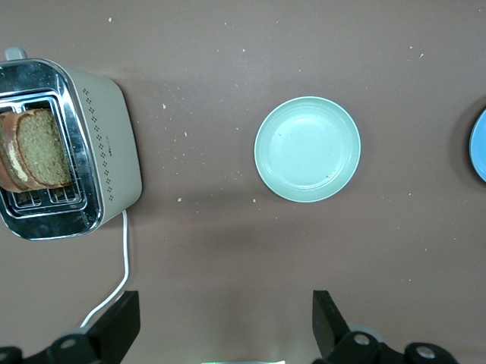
Prompt: How would you describe where the blue plate at (307,143) is, relative to the fingers, on all three gripper axes? I need it in inches. Use a full sentence.
Response: Move the gripper 5.1 in right, 4.2 in up and 16.2 in forward.

Prompt: What forward distance along the gripper's pointing direction separates the fingertips from the slice at (33,144)? I need it in inches. Tell me briefly.
Response: Approximately 8.5 in.

Prompt: What's the lateral misalignment of the slice at (33,144) relative to the jaws? I need it in inches. Tell me briefly.
Response: 10.3 in left or so.

Prompt: How far do the arm's fingertips sit from the toaster at (85,101)? I need it in inches. Tell me briefly.
Response: Around 14.7 in, I'd say.

Prompt: The slice at (33,144) relative to the end effector axis, up/down, as seen from the wrist camera? I need it in inches. Tell me briefly.
Response: Go 3.8 in up.

